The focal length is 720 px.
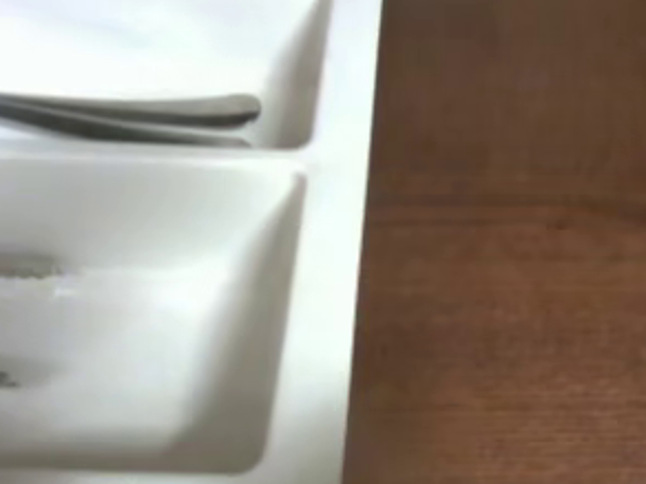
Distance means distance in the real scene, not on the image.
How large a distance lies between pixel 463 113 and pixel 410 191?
0.049m

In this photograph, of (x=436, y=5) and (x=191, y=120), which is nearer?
(x=191, y=120)

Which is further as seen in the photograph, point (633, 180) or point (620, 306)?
point (633, 180)

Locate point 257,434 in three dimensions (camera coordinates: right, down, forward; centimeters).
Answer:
(-1.5, 4.5, 17.3)

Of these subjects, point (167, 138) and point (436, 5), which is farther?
point (436, 5)

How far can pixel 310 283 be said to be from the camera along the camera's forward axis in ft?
0.632

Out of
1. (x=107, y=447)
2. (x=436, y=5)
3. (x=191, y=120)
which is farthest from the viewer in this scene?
(x=436, y=5)

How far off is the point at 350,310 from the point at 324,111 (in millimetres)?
73

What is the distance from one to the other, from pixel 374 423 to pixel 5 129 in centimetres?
17.9

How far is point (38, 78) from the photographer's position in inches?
12.35

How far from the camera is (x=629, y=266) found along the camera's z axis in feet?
0.816

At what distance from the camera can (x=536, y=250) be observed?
255 mm

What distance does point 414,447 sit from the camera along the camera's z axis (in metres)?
0.216

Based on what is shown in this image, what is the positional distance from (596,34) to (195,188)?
0.209 meters

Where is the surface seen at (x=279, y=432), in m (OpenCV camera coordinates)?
(-0.009, 0.044, 0.168)

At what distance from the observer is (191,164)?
22.4cm

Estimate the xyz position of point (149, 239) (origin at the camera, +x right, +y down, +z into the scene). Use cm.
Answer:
(-5.4, 0.0, 24.7)

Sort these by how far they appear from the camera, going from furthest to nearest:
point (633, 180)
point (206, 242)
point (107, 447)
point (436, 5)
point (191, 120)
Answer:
point (436, 5)
point (191, 120)
point (633, 180)
point (206, 242)
point (107, 447)

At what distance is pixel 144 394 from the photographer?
0.231 metres

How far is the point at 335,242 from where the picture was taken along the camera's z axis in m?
0.200

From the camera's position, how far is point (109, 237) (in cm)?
24.8

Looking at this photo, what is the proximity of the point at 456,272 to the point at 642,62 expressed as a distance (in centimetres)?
15.0

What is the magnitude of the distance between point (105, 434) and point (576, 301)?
156mm
